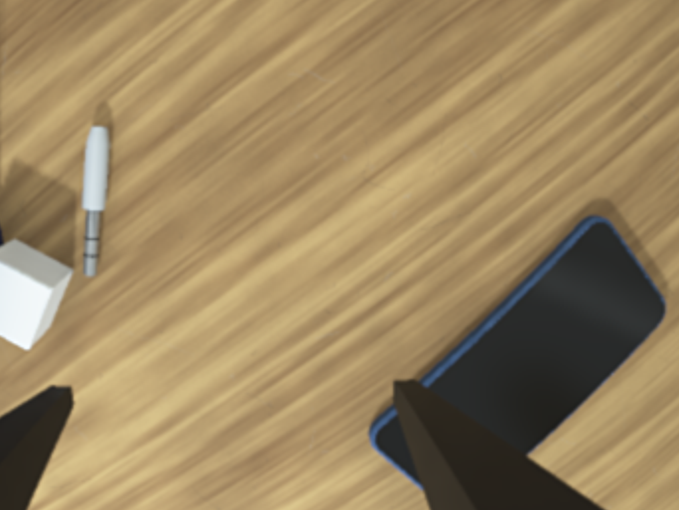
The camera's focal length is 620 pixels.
The block at (18, 292) lies at a distance from the plug at (94, 193) of about 0.052m.
The phone at (543, 344) lies at a distance from the spot at (618, 447) of about 0.094m.
The spot at (58, 133) lies at a distance from the spot at (239, 463) of about 0.176m.
